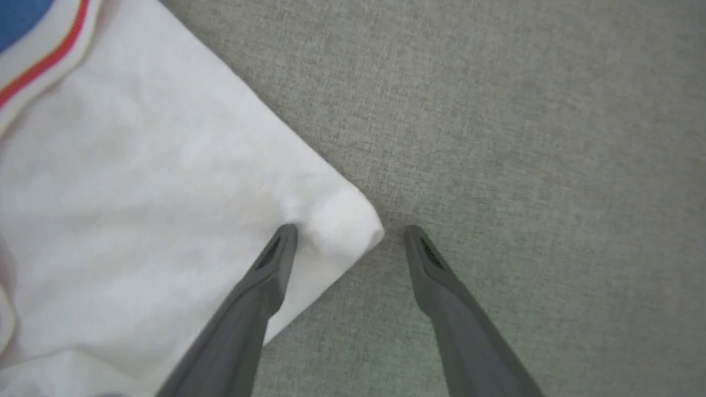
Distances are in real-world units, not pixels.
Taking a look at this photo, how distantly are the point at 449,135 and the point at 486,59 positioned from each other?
0.035m

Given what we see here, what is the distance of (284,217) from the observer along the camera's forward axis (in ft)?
0.334

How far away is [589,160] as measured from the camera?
107 mm

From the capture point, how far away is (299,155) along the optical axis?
0.100 meters

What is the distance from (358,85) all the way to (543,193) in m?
0.084

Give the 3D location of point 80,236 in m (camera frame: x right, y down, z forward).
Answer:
(-0.104, 0.007, 0.099)

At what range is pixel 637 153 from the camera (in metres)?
0.108

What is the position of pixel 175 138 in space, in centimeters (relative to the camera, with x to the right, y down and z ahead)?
(-6.6, -3.0, 9.9)

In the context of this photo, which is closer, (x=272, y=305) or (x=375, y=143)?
(x=272, y=305)

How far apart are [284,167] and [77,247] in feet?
0.281

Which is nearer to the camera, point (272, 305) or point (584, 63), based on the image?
point (272, 305)

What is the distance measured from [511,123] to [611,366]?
0.362 ft

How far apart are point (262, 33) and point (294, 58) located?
1.6 centimetres

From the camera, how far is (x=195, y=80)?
10.1 centimetres

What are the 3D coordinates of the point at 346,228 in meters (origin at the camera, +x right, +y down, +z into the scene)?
(-0.002, 0.004, 0.100)

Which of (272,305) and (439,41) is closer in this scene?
(272,305)

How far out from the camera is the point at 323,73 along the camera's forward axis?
0.336 ft

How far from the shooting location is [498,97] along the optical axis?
105mm

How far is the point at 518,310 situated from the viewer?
0.105 meters

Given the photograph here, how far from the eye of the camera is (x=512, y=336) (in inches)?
4.14

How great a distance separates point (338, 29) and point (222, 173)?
0.233ft
